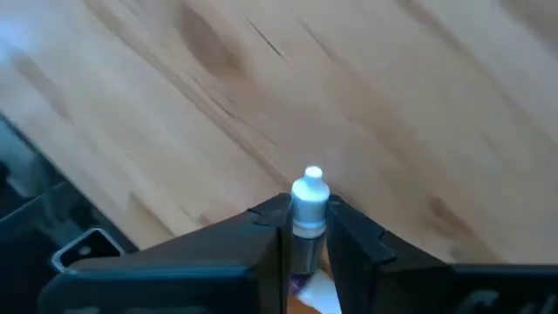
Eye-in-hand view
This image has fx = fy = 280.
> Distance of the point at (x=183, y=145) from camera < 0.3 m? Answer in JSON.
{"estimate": true}
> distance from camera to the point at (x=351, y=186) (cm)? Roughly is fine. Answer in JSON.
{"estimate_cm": 10}
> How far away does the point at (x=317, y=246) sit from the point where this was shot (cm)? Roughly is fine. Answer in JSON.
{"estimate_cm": 11}
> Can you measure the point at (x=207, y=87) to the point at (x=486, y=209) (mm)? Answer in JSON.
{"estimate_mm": 107}
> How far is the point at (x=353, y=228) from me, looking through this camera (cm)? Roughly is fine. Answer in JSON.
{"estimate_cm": 8}
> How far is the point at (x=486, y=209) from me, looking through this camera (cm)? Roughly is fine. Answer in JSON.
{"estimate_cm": 8}
